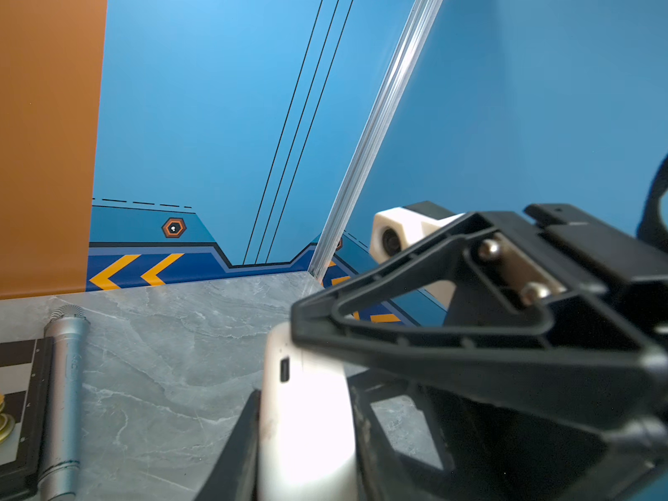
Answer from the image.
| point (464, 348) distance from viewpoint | 2.8 inches |
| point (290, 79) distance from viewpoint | 21.8 inches |
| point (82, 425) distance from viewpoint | 11.9 inches |
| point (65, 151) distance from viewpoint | 14.3 inches |
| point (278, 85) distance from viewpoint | 21.4 inches |
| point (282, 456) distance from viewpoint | 2.7 inches |
